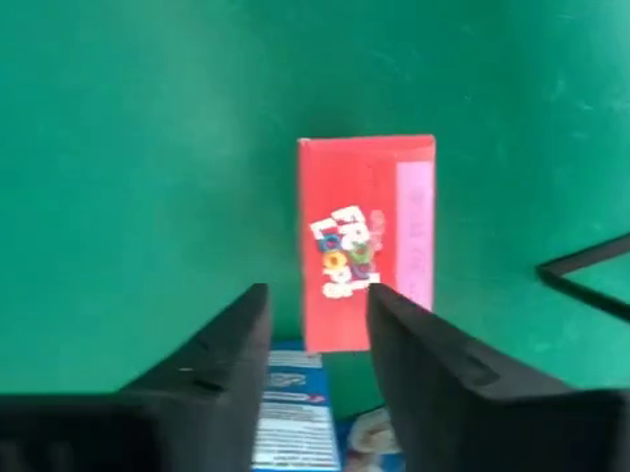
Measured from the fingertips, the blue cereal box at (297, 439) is 9 centimetres away.
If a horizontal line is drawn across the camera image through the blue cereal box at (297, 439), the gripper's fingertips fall above it.
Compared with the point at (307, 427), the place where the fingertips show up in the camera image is higher.
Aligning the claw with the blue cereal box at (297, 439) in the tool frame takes 1 centimetre to the left and 8 centimetres down.
